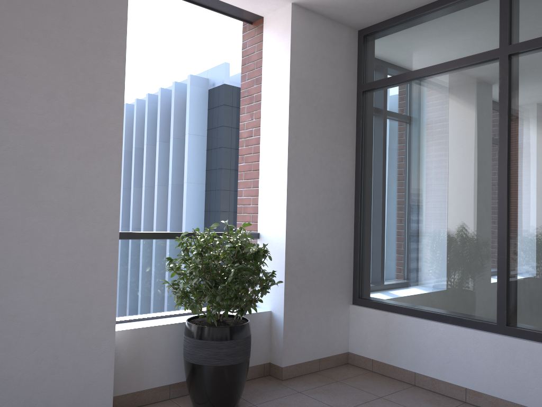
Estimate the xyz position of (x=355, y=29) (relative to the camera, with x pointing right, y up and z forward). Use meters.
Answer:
(0.74, 1.53, 4.12)

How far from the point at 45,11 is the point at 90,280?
1484 mm

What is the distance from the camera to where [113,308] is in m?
2.73

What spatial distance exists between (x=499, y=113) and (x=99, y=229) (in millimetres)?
2667

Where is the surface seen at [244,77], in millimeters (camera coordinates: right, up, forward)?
(-234, 1099, 4103)

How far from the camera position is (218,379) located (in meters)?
2.86

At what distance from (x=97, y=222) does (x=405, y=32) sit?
9.14 ft

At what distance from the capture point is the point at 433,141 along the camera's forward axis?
3.55m

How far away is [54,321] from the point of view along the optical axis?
8.31 ft

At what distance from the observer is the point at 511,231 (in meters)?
3.08

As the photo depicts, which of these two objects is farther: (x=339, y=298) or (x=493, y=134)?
(x=339, y=298)

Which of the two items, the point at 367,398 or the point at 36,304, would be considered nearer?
the point at 36,304

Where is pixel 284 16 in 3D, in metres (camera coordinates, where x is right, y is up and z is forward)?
(0.11, 1.47, 3.71)

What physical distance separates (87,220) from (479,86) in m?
2.74

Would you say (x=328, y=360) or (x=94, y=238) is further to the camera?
(x=328, y=360)

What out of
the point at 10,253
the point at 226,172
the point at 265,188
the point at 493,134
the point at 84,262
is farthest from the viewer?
the point at 226,172

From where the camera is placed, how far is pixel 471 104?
131 inches

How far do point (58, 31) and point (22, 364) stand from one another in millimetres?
1784

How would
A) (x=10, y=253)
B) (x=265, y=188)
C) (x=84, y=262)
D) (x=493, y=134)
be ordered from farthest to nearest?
(x=265, y=188) > (x=493, y=134) > (x=84, y=262) > (x=10, y=253)

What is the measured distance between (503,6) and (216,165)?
204 feet

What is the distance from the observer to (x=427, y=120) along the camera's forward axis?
360 centimetres

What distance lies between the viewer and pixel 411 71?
12.1 feet

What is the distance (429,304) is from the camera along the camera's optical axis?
352 cm
